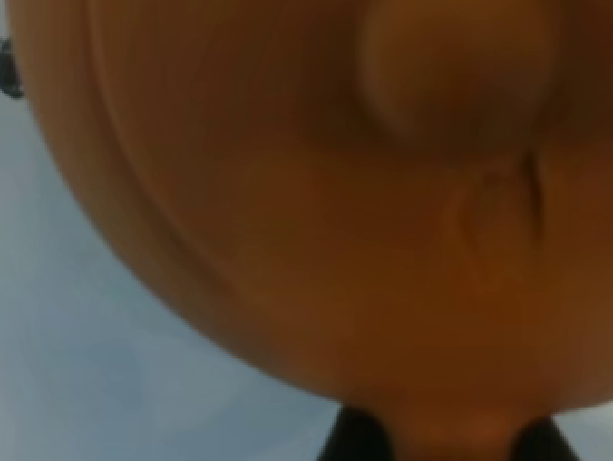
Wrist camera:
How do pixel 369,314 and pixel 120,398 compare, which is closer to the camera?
Pixel 369,314
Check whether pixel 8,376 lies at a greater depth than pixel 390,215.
Yes
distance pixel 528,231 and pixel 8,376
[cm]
10.6 cm
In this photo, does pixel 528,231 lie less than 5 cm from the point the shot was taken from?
No
